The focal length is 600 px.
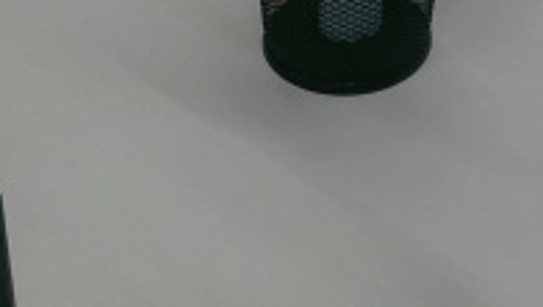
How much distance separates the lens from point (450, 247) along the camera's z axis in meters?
0.222

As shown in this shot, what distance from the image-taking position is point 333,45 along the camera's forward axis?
0.262 meters

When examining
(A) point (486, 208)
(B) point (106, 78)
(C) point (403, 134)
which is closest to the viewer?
(A) point (486, 208)

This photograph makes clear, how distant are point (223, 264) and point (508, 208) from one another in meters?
0.110

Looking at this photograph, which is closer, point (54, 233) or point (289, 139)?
point (54, 233)

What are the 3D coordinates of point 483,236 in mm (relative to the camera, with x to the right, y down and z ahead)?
(78, 31, 224)

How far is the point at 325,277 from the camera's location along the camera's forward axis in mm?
218

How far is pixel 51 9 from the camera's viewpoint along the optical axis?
1.145 feet

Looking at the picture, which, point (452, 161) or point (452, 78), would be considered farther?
point (452, 78)

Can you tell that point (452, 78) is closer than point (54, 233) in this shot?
No

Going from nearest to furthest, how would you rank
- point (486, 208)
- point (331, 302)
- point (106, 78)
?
point (331, 302)
point (486, 208)
point (106, 78)

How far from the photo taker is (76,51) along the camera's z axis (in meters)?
0.321

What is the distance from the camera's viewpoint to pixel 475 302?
0.207m

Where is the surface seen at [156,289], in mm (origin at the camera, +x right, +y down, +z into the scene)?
(-43, 50, 220)

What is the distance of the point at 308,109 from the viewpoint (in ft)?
0.908

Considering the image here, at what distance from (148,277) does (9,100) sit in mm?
135

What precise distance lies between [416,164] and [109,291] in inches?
5.20

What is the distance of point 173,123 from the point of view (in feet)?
0.911

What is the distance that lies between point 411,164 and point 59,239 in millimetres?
146

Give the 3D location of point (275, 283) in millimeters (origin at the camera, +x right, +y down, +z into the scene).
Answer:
(1, 47, 218)

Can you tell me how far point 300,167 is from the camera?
0.254 m

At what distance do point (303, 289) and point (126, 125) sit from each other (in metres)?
0.119
